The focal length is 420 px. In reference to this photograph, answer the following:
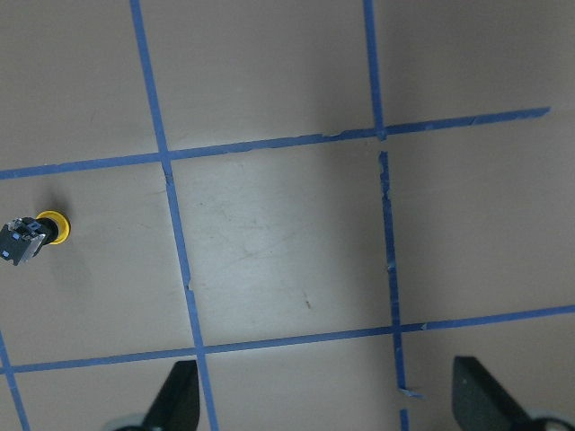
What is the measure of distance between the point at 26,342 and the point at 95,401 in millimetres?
112

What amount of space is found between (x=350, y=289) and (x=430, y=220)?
123 millimetres

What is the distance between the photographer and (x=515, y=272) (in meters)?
0.492

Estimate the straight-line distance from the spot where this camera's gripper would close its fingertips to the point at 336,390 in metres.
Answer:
0.400

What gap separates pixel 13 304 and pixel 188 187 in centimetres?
25.9

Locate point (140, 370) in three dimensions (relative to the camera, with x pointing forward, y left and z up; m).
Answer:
(0.516, 0.185, -0.190)

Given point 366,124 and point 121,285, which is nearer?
point 366,124

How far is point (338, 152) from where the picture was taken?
460 mm

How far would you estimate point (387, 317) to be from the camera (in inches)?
19.79

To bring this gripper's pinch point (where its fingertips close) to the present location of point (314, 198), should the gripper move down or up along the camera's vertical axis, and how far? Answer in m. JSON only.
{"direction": "up", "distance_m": 0.078}

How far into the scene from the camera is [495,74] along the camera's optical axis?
1.456ft

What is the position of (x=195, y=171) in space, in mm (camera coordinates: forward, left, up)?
(464, 105, 51)

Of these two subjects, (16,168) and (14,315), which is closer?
(16,168)

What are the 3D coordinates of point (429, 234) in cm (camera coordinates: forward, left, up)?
(48.1, -16.0, -2.0)

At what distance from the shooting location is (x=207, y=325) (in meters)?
0.504

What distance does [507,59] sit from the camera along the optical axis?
44.1cm

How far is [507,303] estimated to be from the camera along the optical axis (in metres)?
0.500

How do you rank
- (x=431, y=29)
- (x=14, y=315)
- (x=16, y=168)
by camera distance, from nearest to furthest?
(x=431, y=29)
(x=16, y=168)
(x=14, y=315)

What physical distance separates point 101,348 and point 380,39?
0.482 meters

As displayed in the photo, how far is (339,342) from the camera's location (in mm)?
510

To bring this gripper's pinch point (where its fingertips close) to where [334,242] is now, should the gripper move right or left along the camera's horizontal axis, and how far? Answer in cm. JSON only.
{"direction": "right", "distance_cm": 3.9}

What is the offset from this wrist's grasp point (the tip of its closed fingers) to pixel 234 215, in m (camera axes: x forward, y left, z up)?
(0.314, 0.076, 0.060)

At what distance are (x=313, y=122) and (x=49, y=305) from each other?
378 mm

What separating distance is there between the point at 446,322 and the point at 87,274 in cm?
43.2

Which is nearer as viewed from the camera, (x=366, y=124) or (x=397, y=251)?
(x=366, y=124)

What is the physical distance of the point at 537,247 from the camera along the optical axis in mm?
486

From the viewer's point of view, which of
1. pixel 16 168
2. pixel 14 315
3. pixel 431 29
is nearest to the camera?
pixel 431 29
